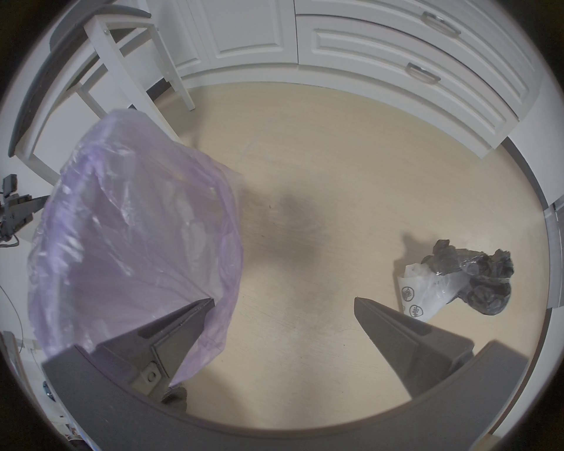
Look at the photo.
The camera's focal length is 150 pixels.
How far is the spot at pixel (224, 353) from where the picture was taken? Approximately 206 millimeters
Tell me the distance between the camera and the spot at pixel (241, 341). Approximately 214 millimeters
How far back from the lens is the spot at pixel (371, 175)? Approximately 292 millimeters
Please estimate how far the spot at pixel (224, 353) lies from the spot at pixel (335, 107). Approximately 665 millimeters
Using depth, how far is the spot at pixel (349, 289) from the spot at pixel (371, 175)? Approximately 238 millimeters
Compute the depth of the spot at pixel (266, 230) in camera coordinates. Approximately 276 millimeters
